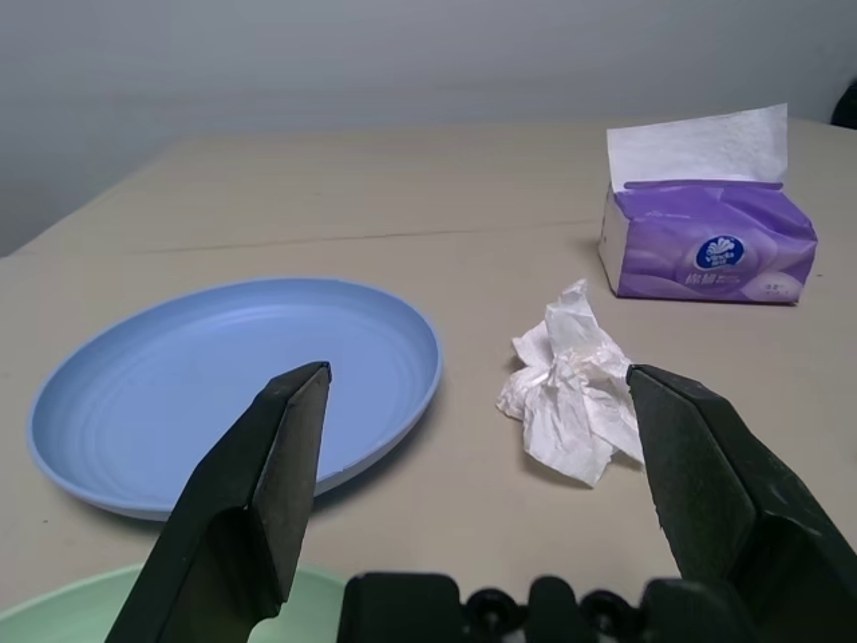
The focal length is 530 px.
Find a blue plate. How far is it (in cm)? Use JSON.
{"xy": [135, 407], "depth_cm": 26.1}
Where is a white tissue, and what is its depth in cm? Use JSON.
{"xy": [569, 395], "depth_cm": 22.3}
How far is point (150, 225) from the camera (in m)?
0.55
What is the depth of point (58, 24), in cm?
118.0
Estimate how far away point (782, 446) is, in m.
0.24
